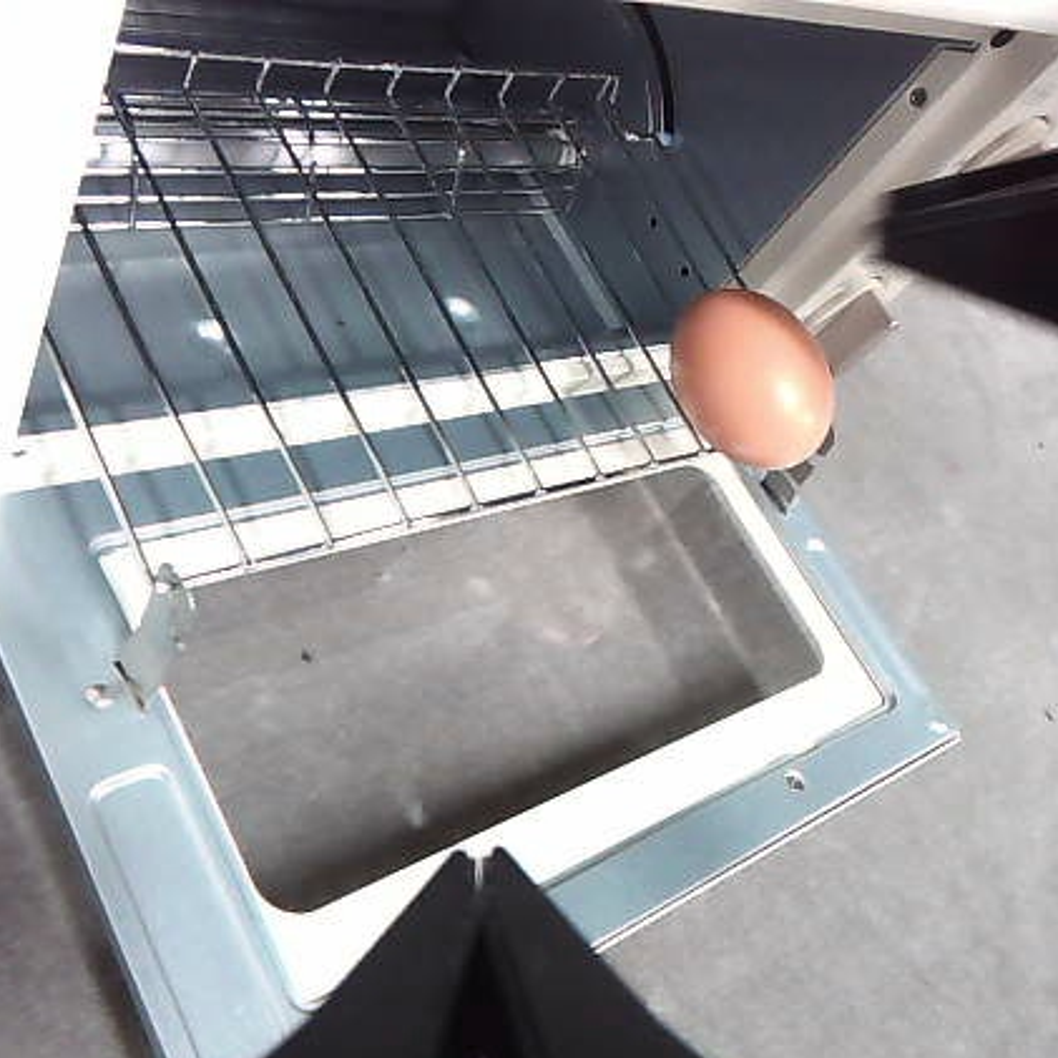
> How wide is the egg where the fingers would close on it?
3.9cm
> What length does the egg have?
5.6cm
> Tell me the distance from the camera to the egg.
31.8cm
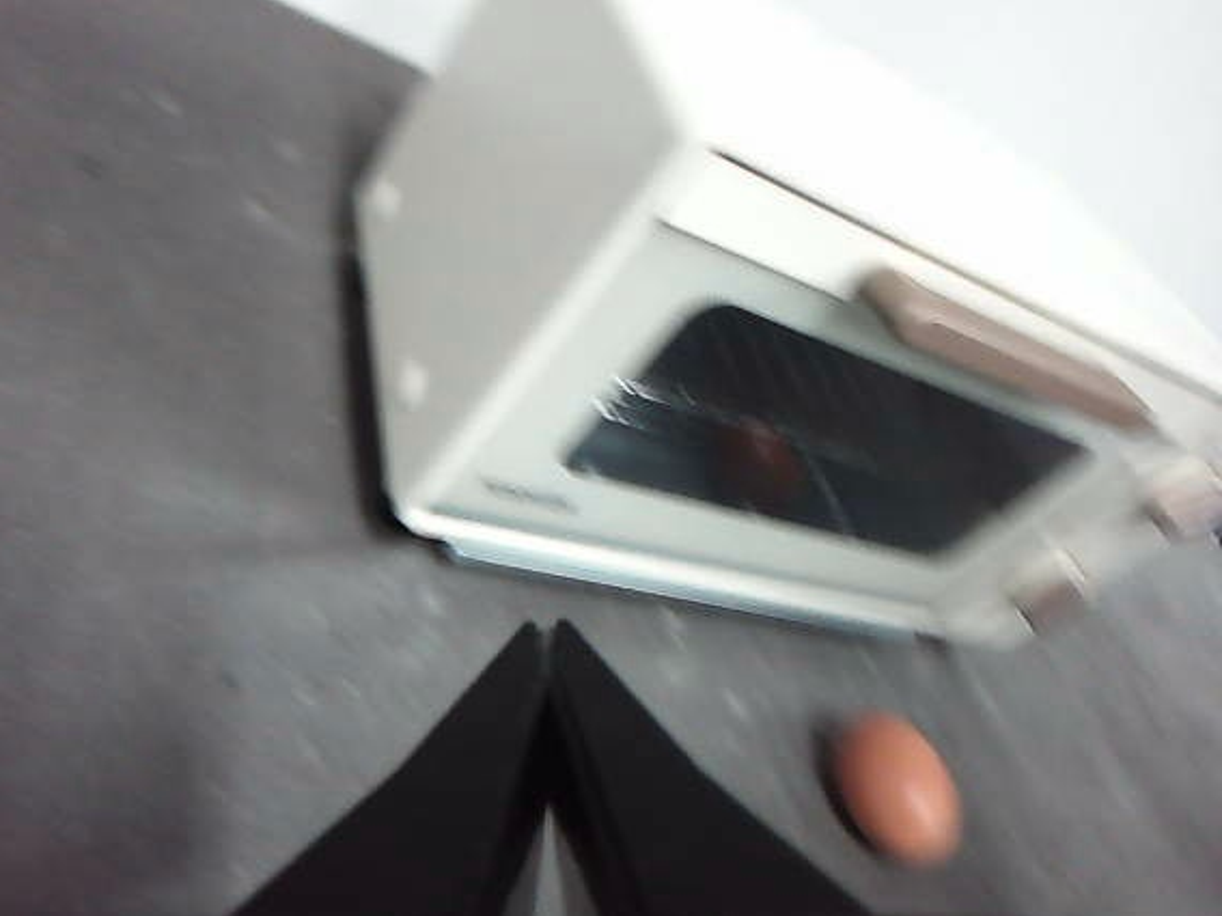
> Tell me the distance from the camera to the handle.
28.3cm
